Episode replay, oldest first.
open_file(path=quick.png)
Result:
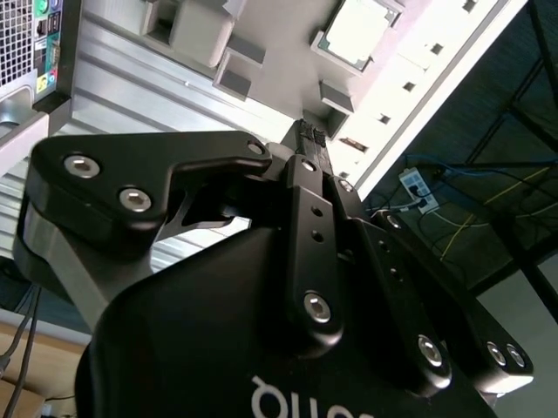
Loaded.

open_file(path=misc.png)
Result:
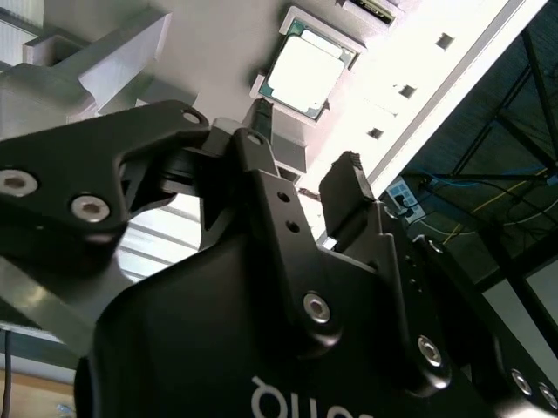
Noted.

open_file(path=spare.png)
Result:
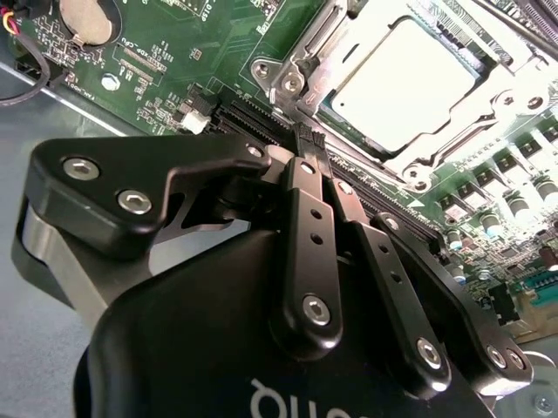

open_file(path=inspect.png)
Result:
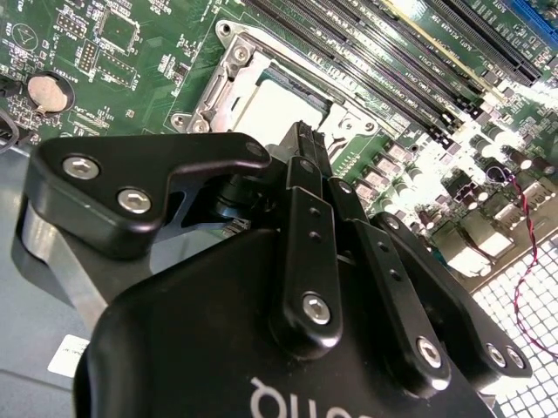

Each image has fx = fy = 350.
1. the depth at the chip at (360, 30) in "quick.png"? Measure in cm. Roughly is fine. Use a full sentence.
The photo places the chip at (360, 30) in "quick.png" at a depth of 29 cm.
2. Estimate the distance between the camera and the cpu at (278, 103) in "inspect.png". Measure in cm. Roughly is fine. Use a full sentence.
From the lens, the cpu at (278, 103) in "inspect.png" is about 19 cm away.
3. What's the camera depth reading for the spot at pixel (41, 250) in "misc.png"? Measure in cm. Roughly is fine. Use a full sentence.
The z-distance from the camera to the spot at pixel (41, 250) in "misc.png" is 6 cm.
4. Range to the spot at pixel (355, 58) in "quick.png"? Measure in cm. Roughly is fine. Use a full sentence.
The camera depth at the spot at pixel (355, 58) in "quick.png" is 31 cm.
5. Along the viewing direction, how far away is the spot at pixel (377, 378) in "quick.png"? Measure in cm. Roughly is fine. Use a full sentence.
The camera depth at the spot at pixel (377, 378) in "quick.png" is 7 cm.
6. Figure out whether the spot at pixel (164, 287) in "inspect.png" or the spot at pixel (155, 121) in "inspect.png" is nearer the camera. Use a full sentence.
Between the spot at pixel (155, 121) in "inspect.png" and the spot at pixel (164, 287) in "inspect.png", the one closer to the camera is the spot at pixel (164, 287) in "inspect.png".
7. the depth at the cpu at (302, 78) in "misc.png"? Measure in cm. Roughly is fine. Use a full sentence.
The distance from the camera to the cpu at (302, 78) in "misc.png" is 23 cm.
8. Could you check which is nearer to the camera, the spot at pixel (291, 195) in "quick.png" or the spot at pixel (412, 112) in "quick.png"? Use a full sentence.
Comparing how far the spot at pixel (291, 195) in "quick.png" and the spot at pixel (412, 112) in "quick.png" are from the camera, the nearer is the spot at pixel (291, 195) in "quick.png".
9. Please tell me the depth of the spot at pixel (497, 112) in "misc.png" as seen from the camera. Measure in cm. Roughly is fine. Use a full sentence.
Seen from the camera, the spot at pixel (497, 112) in "misc.png" lies at a depth of 110 cm.
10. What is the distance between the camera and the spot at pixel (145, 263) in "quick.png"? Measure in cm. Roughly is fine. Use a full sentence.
The spot at pixel (145, 263) in "quick.png" sits 8 cm from the camera.
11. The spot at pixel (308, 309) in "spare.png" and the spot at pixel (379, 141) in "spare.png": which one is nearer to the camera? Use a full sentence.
Of the spot at pixel (308, 309) in "spare.png" and the spot at pixel (379, 141) in "spare.png", the one in front from the camera's view is the spot at pixel (308, 309) in "spare.png".
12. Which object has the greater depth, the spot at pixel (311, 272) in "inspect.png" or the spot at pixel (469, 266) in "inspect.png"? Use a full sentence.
Of the spot at pixel (311, 272) in "inspect.png" and the spot at pixel (469, 266) in "inspect.png", the one farther from the camera is the spot at pixel (469, 266) in "inspect.png".
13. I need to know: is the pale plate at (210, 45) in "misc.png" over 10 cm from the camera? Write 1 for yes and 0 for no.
1
